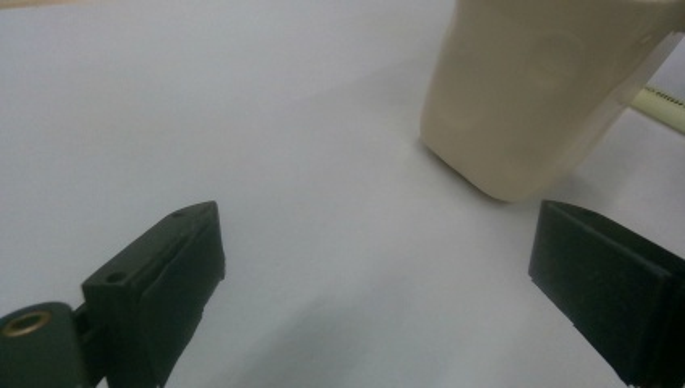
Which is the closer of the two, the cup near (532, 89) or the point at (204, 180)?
cup near (532, 89)
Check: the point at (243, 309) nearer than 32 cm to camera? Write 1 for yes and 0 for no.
1
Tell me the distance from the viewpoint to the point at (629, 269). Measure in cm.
6.1
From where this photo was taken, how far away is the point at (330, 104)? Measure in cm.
24.7
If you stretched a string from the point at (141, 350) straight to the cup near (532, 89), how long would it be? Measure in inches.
6.3
